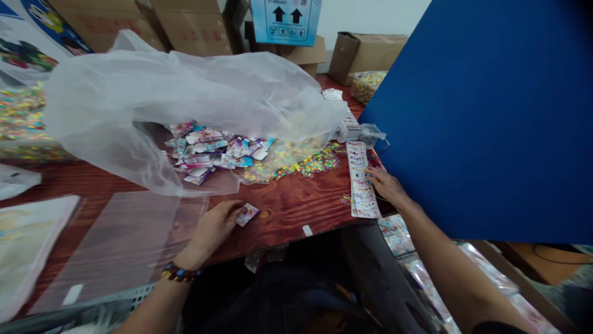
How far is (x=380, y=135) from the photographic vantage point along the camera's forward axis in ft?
1.620

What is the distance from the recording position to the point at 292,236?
0.346 metres

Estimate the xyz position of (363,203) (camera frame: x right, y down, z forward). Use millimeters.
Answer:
(176, 137, 402)

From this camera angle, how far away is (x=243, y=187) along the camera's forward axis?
1.352 ft

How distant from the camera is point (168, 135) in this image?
1.594 feet

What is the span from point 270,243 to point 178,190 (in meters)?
0.274

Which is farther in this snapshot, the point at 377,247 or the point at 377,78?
the point at 377,78

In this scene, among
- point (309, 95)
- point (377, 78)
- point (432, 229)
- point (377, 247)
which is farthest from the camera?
point (377, 78)

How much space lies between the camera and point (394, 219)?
1.484ft

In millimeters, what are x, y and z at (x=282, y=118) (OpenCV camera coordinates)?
(-48, -178, 410)

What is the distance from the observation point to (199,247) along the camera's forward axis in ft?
0.780

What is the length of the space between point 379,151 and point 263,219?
0.480 m

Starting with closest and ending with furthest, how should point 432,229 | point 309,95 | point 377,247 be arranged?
point 432,229 → point 377,247 → point 309,95

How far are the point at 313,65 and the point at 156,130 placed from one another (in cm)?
82.6

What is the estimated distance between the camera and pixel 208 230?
0.262 meters

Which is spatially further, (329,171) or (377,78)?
(377,78)

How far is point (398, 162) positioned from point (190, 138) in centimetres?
60.6

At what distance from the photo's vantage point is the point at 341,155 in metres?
0.530

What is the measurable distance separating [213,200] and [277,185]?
0.572ft

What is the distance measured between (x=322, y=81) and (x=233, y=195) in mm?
1178

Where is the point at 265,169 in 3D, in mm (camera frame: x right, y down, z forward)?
(-105, 15, 446)

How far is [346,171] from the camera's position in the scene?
0.486m
